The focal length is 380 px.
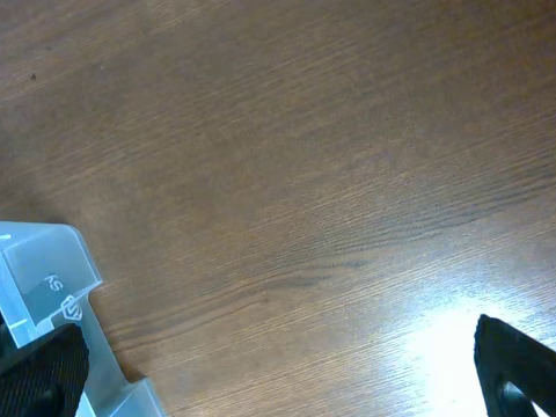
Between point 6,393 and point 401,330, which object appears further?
point 401,330

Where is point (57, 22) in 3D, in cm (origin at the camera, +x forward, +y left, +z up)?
(35.5, 21.5, 18.1)

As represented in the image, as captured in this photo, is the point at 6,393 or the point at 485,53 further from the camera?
the point at 485,53

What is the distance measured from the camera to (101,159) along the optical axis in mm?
357

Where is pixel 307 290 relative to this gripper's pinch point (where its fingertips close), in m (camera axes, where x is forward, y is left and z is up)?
(0.261, -0.031, -0.042)

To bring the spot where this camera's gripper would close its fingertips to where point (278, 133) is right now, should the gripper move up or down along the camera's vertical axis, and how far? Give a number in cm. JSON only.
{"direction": "up", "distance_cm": 10.5}

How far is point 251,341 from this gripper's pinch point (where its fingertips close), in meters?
0.280

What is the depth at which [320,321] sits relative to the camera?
0.356 metres

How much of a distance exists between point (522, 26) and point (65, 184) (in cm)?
45.3

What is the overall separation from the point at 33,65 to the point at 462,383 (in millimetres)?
513

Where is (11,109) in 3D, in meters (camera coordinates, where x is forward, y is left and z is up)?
(0.358, 0.264, 0.098)

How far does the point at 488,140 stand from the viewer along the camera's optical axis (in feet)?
1.146

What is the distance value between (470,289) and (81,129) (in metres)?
0.399

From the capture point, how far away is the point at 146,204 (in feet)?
1.171

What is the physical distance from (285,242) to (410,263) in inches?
4.63

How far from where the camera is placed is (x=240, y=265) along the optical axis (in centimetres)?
35.6

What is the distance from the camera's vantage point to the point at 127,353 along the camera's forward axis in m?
0.361

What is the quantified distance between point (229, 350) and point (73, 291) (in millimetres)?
151

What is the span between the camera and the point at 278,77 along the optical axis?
35.2 centimetres

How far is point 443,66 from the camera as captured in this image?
0.348 m

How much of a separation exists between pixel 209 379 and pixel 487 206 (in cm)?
30.8

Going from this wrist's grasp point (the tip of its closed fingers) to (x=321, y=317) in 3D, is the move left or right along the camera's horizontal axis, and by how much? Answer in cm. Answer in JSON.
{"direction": "right", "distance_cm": 4.4}

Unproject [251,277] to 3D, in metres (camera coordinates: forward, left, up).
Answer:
(0.356, 0.025, -0.065)

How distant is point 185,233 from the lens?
357 millimetres
